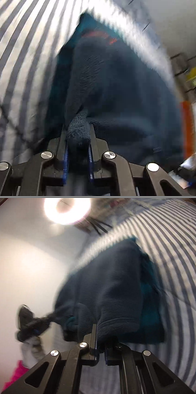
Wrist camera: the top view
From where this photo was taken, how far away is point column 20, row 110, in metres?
0.148 metres.
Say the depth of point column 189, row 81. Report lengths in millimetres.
2239 millimetres.
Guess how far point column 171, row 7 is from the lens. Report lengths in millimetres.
1321 millimetres.
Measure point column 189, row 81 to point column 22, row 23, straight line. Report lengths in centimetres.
276.0 centimetres.
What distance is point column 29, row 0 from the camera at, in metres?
0.185 metres.
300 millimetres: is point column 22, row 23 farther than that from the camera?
No.
